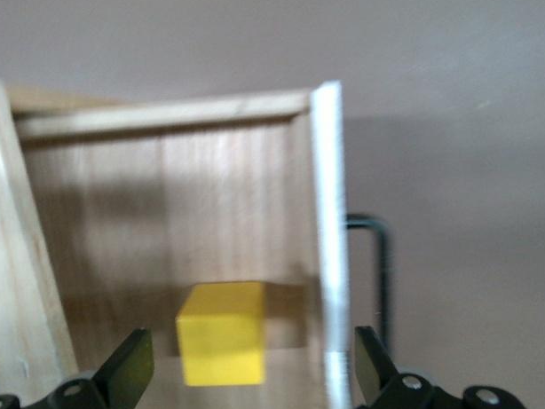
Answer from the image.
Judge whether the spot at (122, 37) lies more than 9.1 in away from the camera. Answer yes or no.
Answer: Yes.
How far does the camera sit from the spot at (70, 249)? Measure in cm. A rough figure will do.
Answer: About 24 cm from the camera.
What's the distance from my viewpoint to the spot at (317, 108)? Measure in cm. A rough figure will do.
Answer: 16 cm from the camera.
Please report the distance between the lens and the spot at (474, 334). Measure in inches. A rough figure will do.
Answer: Estimated at 15 in.
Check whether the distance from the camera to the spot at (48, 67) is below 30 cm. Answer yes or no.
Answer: No.
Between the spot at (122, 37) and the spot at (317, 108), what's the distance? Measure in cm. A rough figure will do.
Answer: Roughly 29 cm in a straight line.
